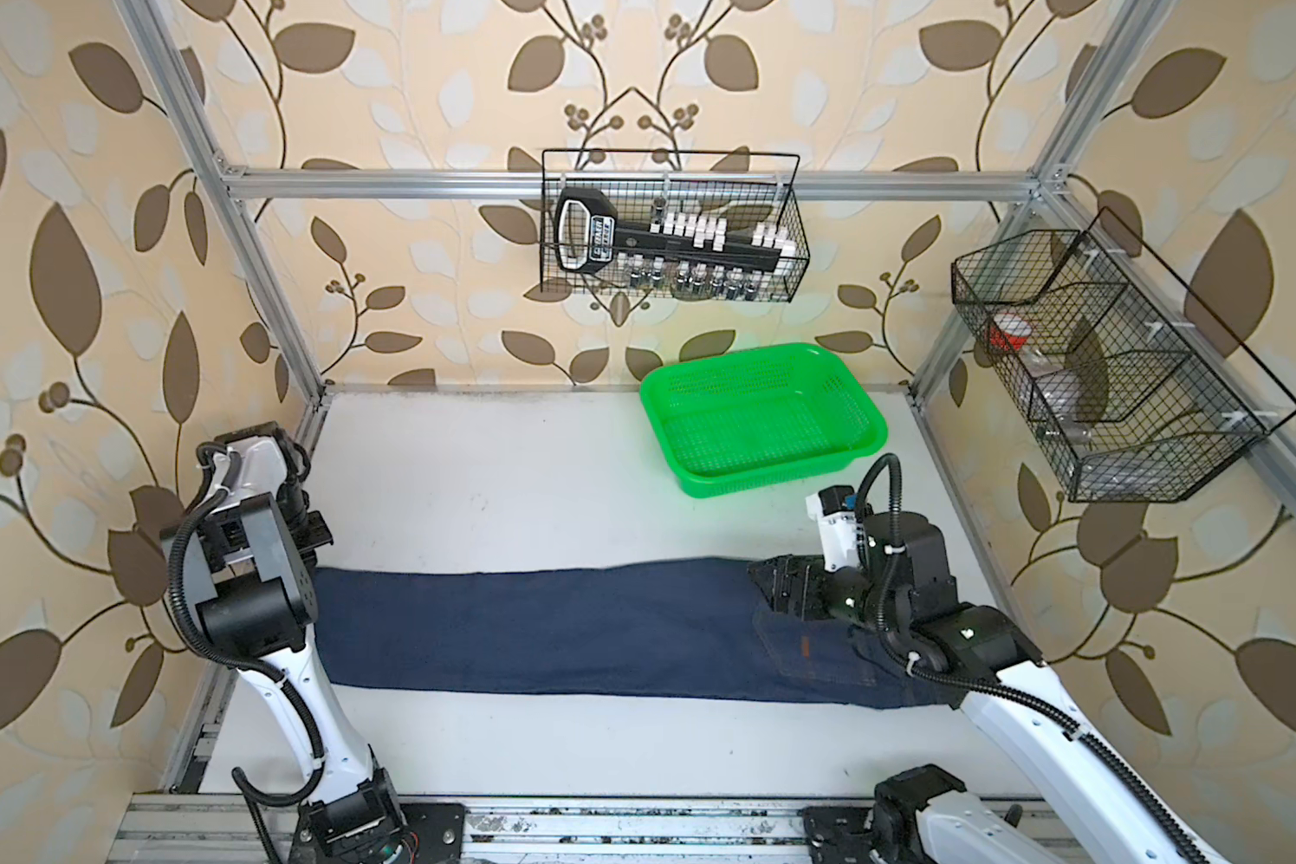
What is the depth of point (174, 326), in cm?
86.0
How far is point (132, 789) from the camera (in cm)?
78.9
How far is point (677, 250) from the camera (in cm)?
86.3
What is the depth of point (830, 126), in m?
0.885
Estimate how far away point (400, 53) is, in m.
0.819
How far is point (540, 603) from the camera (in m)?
0.945
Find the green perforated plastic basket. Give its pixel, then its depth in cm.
(729, 421), 117.4 cm
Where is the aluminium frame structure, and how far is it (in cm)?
(230, 187), 93.2 cm
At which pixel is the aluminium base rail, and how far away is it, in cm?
(193, 860), 74.1 cm
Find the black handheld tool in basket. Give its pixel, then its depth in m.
(588, 237), 0.867 m
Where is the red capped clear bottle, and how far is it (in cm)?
(1010, 332), 82.3 cm
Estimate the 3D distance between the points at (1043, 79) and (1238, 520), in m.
0.593
